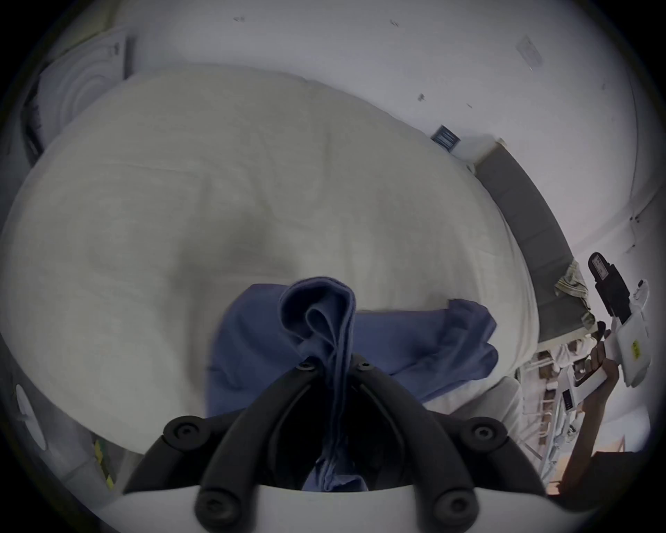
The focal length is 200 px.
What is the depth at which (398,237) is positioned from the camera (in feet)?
1.163

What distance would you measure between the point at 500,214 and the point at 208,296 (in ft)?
4.020

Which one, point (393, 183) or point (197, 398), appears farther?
point (393, 183)

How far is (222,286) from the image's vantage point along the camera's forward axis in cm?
19.6

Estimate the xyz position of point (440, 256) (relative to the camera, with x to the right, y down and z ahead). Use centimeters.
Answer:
(23.6, -2.3, 39.6)

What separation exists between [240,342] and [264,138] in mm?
350

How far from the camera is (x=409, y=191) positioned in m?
0.445

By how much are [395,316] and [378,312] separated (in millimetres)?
26

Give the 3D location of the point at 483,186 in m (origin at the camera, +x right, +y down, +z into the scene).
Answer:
(0.905, -0.491, 0.908)

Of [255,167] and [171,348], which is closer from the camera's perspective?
[171,348]

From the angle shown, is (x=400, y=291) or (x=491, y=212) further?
(x=491, y=212)

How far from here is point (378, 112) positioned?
71.4cm

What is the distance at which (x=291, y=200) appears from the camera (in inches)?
10.98

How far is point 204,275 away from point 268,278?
0.247 ft

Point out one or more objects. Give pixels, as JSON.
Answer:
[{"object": "cloth", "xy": [325, 325]}]

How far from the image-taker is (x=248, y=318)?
189 millimetres

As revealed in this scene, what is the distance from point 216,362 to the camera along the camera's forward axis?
0.530 ft

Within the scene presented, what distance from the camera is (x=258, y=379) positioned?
0.549 ft
